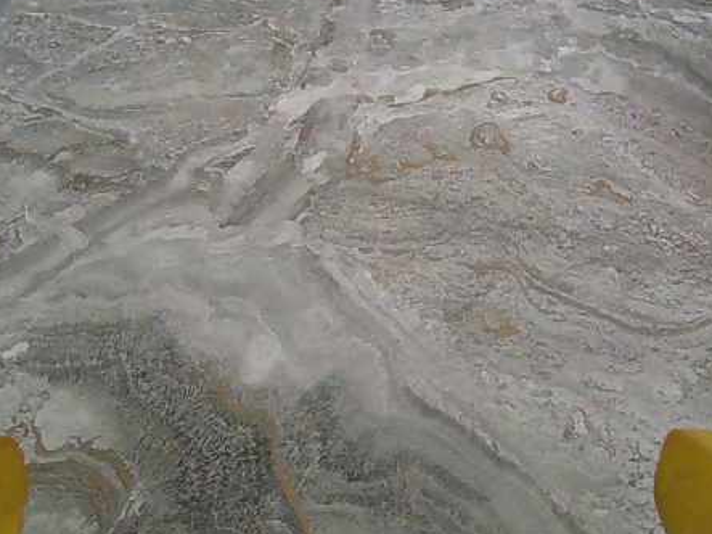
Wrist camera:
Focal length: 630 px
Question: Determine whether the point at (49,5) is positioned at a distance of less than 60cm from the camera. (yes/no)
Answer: Yes.

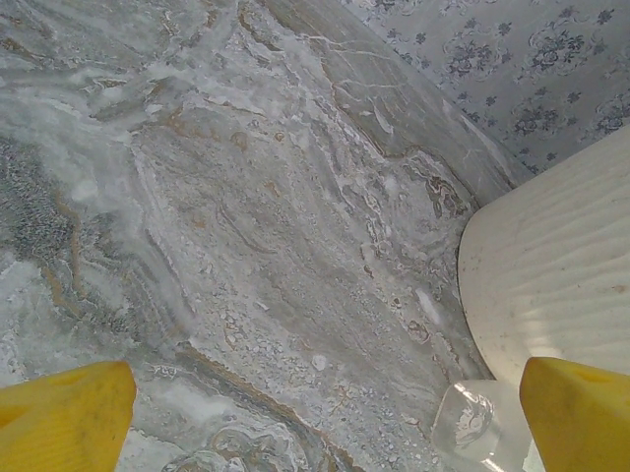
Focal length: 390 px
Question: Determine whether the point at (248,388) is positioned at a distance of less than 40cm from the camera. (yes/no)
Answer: Yes.

